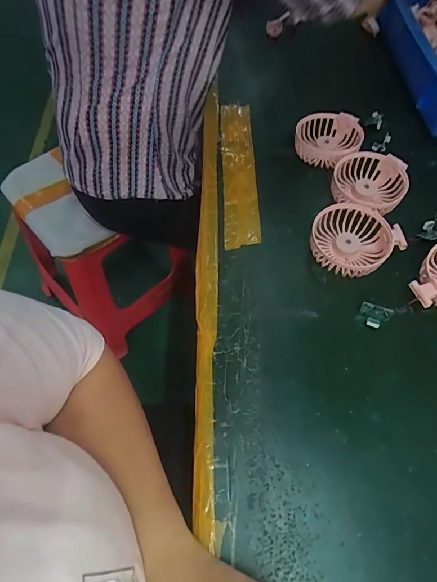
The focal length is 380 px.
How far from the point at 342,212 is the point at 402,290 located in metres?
0.115

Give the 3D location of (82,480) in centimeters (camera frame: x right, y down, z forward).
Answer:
(-9.0, 12.5, 24.9)

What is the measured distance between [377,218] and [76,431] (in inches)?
15.26

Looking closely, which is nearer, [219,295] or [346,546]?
[346,546]

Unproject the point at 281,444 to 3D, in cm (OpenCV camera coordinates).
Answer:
(5.8, 14.3, 34.9)

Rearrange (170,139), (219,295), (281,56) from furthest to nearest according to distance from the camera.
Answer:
(281,56)
(170,139)
(219,295)

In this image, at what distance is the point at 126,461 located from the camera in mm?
317

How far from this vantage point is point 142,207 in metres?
0.687

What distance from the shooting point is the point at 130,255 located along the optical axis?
1078mm

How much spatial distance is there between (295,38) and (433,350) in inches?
25.68

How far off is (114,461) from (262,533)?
13.7 centimetres

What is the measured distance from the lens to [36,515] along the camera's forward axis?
0.210 meters

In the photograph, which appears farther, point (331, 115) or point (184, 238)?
point (184, 238)

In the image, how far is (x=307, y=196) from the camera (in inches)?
19.54

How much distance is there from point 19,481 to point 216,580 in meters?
0.160

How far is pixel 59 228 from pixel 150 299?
0.294 meters

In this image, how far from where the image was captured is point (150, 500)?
0.307m

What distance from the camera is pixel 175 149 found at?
2.016ft

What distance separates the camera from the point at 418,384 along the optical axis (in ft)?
1.228

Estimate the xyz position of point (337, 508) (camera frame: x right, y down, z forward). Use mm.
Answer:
(103, 188, 324)

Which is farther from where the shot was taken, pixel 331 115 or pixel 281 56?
pixel 281 56

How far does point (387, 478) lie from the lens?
33.2cm

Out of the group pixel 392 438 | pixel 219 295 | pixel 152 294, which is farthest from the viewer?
pixel 152 294
